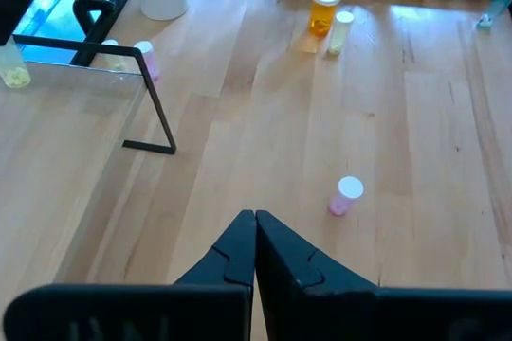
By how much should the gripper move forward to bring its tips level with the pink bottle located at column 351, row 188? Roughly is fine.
0.21 meters
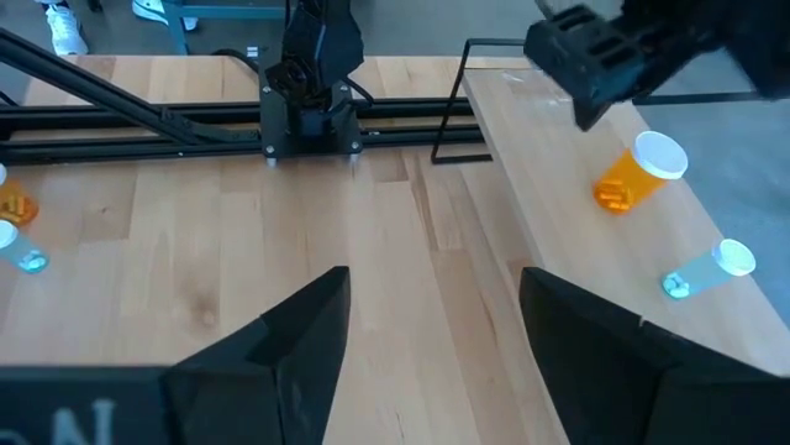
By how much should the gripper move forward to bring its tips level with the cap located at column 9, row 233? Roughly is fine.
0.23 meters
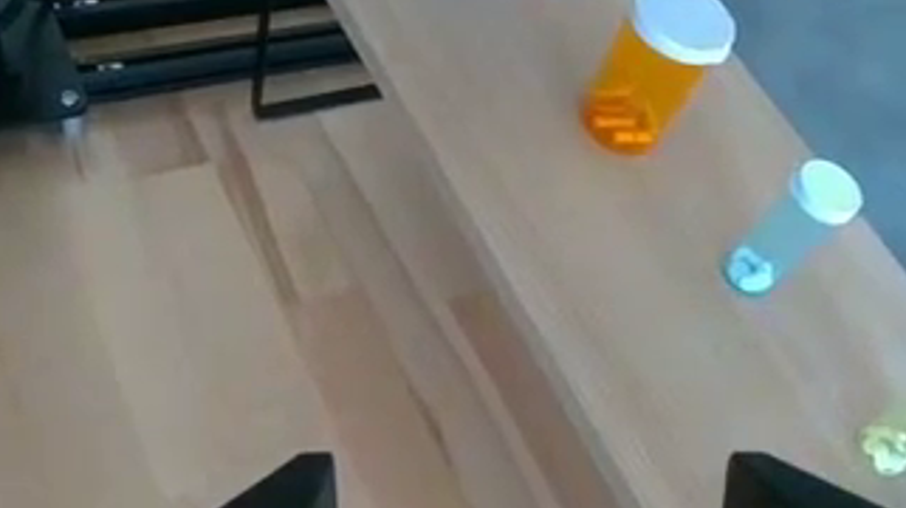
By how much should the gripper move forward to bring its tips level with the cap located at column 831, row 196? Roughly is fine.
0.25 meters
